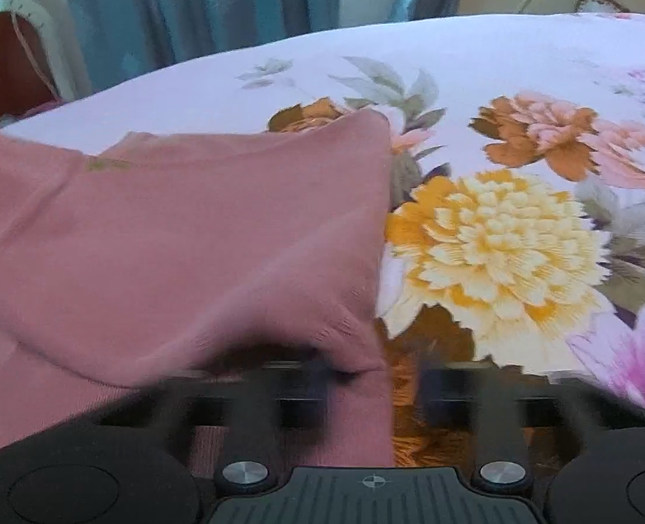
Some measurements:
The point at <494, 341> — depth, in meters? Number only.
0.165

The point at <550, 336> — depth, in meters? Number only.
0.159

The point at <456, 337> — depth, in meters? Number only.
0.170

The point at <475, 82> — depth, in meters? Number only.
0.328

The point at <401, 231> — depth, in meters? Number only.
0.222

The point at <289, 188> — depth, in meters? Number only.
0.220

